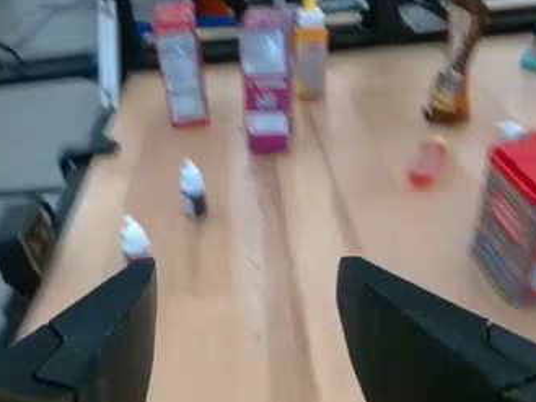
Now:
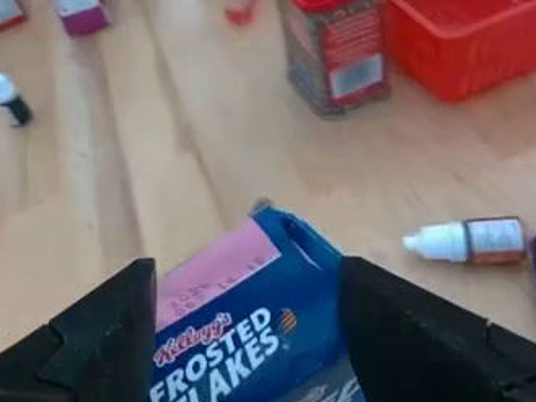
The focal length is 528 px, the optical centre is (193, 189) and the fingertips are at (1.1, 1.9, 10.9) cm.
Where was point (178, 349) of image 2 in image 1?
out of view
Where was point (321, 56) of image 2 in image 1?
[534, 245]
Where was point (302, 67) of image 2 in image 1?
[495, 248]
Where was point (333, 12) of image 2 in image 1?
out of view
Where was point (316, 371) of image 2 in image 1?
out of view
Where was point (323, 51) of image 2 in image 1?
out of view
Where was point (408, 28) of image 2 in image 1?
out of view
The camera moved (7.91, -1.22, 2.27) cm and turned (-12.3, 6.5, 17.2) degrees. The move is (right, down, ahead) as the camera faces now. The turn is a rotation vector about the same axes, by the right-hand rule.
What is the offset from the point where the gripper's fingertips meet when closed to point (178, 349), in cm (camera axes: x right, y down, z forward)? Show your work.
Same point in image 1: out of view, so can't triangulate
Depth by eye ≈ 10.5 cm
Right of the camera = (x - centre x) * depth / focal length = (178 - 193) * 10.5 / 528 = -0.3 cm
Down from the camera = (y - centre y) * depth / focal length = (349 - 189) * 10.5 / 528 = 3.2 cm
From the fingertips = (right, down, depth) - fingertips = (-0.3, 3.2, 10.5) - (1.1, 1.9, 10.9) = (-1.4, 1.3, -0.4) cm
Is that point where the fingertips would close? maybe
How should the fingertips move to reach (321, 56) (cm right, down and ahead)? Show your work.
Same point in image 1: (534, 245)
Lens distortion: small
Without the rotation = (534, 245) rotated by (12.3, -6.5, -17.2) degrees = (446, 42)
Disparity in x = 446 - 321 = 125 px
Pixels from centre = 446 - 193 = 253 px
Depth = (focal length * move right - pixels from centre * move ahead) / disparity = (528 * 7.91 - 253 * 2.27) / 125 = (4176.48 - 574.31) / 125 = 3602.17 / 125 = 28.8 cm
Right of the camera = (x - centre x) * depth / focal length = (321 - 193) * 28.8 / 528 = 7.0 cm
Down from the camera = (y - centre y) * depth / focal length = (56 - 189) * 28.8 / 528 = -7.3 cm
From the fingertips = (right, down, depth) - fingertips = (7.0, -7.3, 28.8) - (1.1, 1.9, 10.9) = (5.9, -9.2, 17.9) cm
Is that point where the fingertips would close? no
